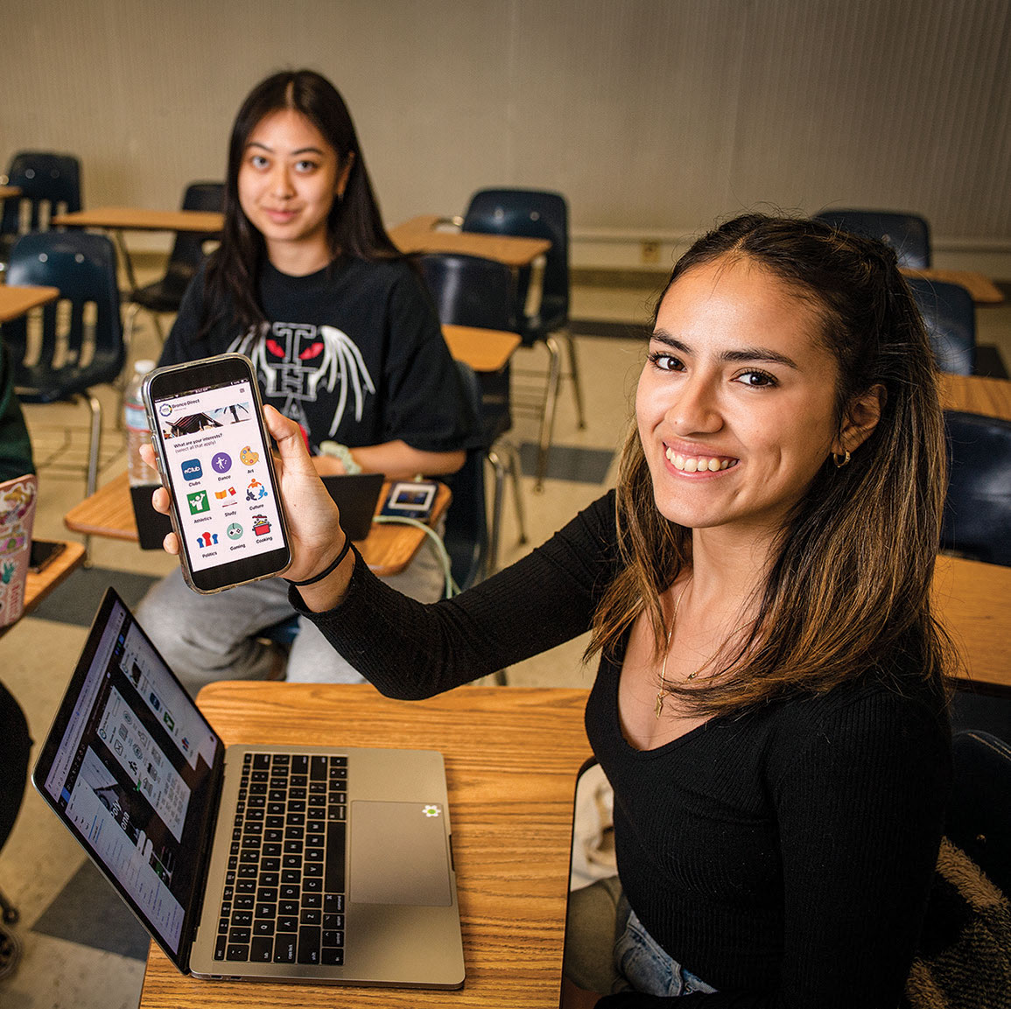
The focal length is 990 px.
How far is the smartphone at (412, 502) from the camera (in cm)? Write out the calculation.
Opposite edges: (381, 514), (437, 484)
Physical size across the line of sight ≈ 11.5 cm
Size in the image = √((437 - 381)² + (514 - 484)²) = 64 px
Distance = focal length × physical size / size in the image = 990 × 11.5 / 64 = 177.9 cm
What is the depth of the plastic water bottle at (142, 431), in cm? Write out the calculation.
Opposite edges: (138, 361), (144, 485)
Physical size across the line of sight ≈ 23.6 cm
Size in the image = √((144 - 138)² + (485 - 361)²) = 124 px
Distance = focal length × physical size / size in the image = 990 × 23.6 / 124 = 188.4 cm
